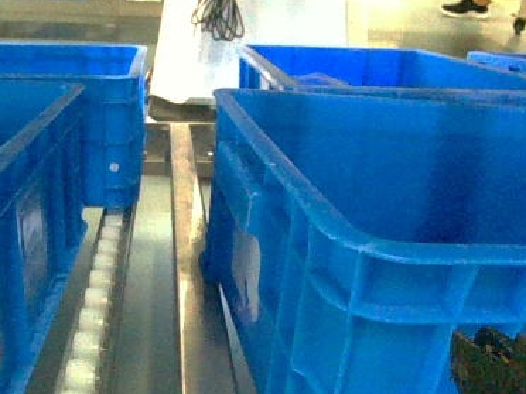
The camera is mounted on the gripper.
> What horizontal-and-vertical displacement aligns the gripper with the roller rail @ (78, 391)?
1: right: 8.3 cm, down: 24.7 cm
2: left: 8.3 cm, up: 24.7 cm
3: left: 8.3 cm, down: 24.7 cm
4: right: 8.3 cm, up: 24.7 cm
3
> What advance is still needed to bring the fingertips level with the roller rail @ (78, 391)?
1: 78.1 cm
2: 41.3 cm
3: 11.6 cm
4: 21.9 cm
4
